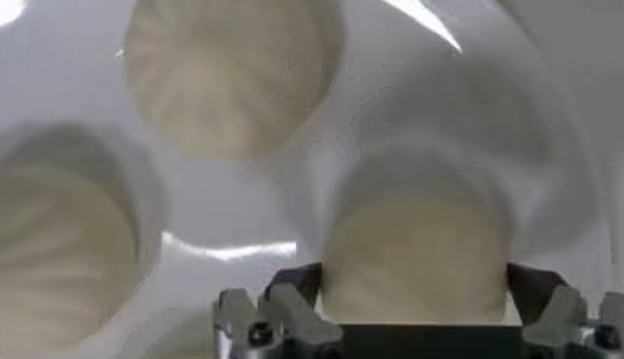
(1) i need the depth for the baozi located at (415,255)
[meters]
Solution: 0.219
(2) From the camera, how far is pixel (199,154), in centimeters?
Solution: 23.0
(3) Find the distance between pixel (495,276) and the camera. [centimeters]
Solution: 22.1
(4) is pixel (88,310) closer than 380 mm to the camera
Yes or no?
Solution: Yes
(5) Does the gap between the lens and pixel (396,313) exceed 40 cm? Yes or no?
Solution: No
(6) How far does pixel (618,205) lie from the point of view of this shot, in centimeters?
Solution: 22.6
